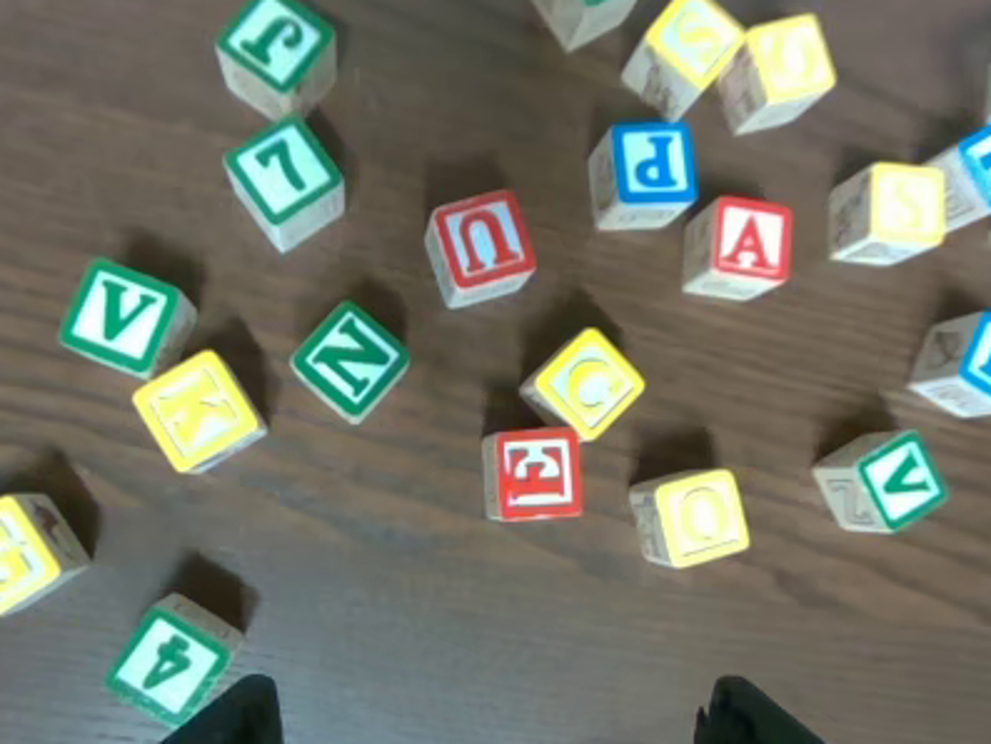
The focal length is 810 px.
Which way could the yellow cube at 687,503 slide in the image and risk hitting the pale yellow-faced cube at 887,203, left or right? right
If a wipe transition reveals the image starting from the right edge, is the gripper revealed after or before the yellow cube at 687,503? after
Scanning this image left to right, as in English, would you reach the pale yellow-faced cube at 887,203 before or after the centre? after
